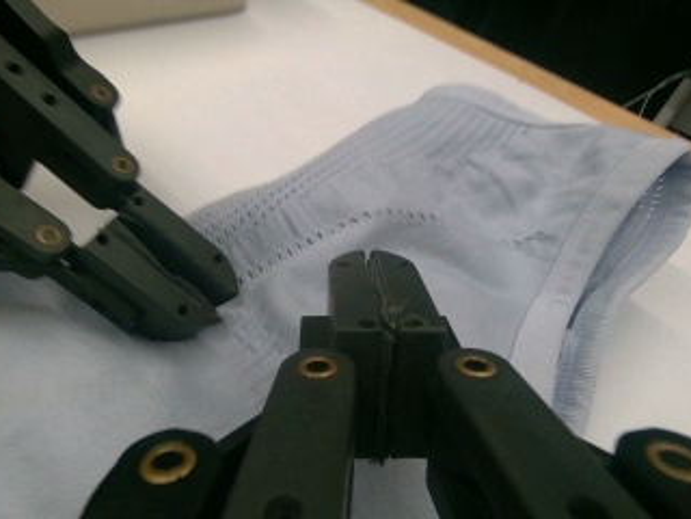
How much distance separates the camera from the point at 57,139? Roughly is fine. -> 5 in
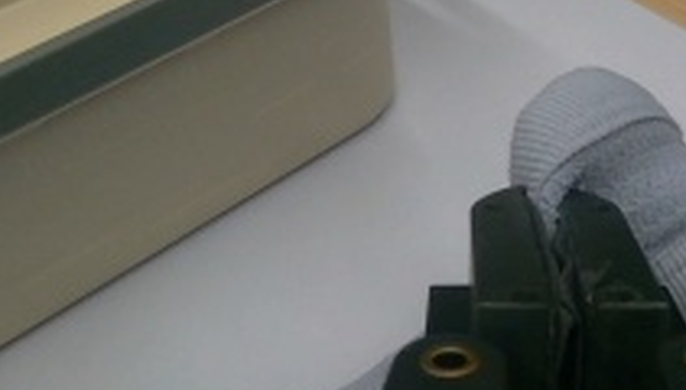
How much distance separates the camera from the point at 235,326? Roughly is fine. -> 9 in
